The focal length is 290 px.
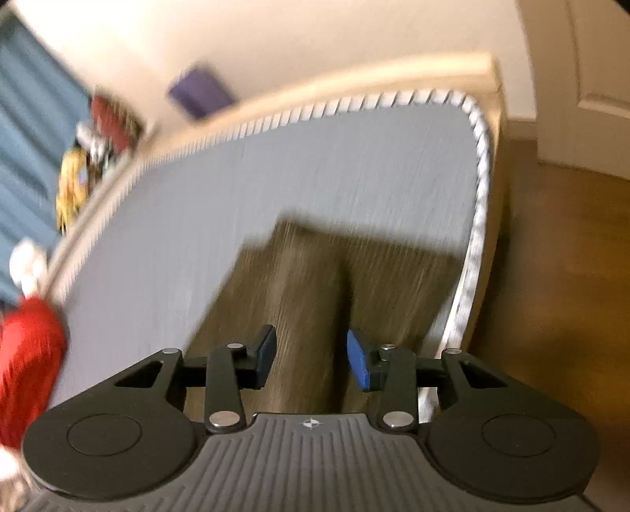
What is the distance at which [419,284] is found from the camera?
9.63 inches

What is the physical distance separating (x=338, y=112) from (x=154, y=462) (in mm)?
584

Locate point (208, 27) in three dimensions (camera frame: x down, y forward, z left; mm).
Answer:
(-928, 784, 420)

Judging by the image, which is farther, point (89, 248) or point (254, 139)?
point (89, 248)

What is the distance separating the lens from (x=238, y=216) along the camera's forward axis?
0.489m

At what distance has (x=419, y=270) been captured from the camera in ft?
0.826

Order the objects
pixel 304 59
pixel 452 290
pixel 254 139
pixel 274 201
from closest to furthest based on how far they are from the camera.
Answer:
pixel 452 290, pixel 274 201, pixel 254 139, pixel 304 59

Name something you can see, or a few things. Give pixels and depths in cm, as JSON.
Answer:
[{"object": "pants", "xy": [315, 284], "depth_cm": 26.8}]

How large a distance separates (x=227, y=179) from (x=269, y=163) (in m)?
0.122

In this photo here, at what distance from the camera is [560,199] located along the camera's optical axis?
0.636 metres

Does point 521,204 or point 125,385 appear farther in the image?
point 521,204

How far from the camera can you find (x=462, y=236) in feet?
0.827

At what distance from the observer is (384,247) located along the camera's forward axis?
0.285 m

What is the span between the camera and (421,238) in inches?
10.79

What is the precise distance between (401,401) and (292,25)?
3.465ft

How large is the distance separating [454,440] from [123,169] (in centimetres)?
158.0

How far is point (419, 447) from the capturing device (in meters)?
0.049

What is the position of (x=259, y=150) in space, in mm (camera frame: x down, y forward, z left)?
(-260, 596, 127)
